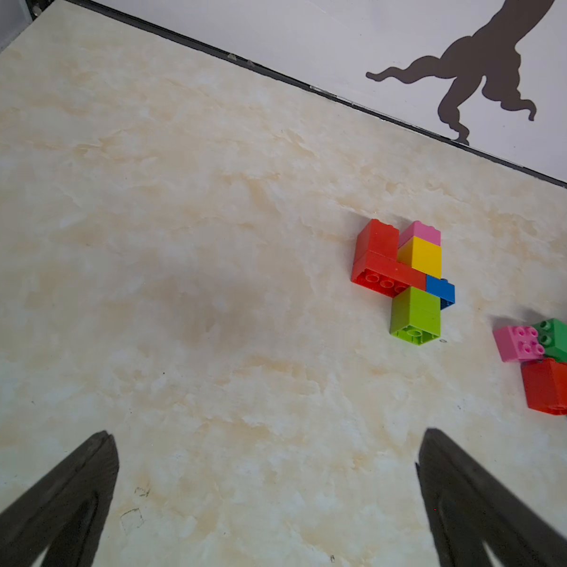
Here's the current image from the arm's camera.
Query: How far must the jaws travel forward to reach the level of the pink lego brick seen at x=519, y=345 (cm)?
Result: Around 18.8 cm to go.
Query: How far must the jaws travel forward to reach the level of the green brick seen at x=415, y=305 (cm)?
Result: Around 18.9 cm to go.
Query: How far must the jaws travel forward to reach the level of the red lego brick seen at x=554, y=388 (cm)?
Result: Around 15.3 cm to go.
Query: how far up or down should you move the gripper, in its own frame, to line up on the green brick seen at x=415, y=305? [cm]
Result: Shift 7.3 cm down.
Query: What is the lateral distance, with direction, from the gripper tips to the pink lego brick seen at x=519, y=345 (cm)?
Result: 25.5 cm right.
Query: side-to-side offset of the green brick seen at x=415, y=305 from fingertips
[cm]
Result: Looks like 14.2 cm right.
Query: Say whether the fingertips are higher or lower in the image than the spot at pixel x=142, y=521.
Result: In the image, the fingertips appear higher than the spot at pixel x=142, y=521.
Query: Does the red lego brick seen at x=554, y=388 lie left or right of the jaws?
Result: Confirmed: right.
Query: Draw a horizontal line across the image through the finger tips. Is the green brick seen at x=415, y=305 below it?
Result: No.
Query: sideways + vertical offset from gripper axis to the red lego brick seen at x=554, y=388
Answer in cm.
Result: Shift 26.8 cm right and 13.4 cm down.
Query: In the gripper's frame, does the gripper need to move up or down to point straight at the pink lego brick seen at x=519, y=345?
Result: It's down in the gripper's frame.
